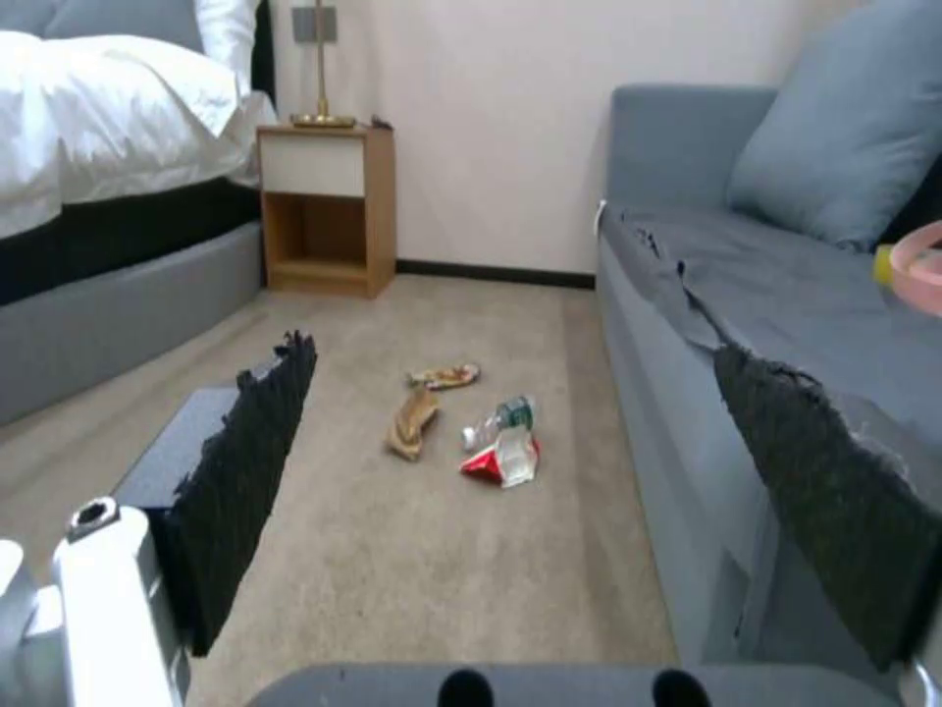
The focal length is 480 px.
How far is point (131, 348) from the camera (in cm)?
119.3
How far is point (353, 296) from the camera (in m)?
1.741
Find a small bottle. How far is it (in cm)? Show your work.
Pixel: (515, 413)
Edge pixels: (462, 436), (535, 409)
Apparent span = √((535 - 462)² + (436 - 409)²) = 78 px
Real span ≈ 15.9 cm
Distance = focal length · real span / apparent span = 480 · 15.9 / 78 = 97.8 cm
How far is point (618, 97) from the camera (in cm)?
163.1
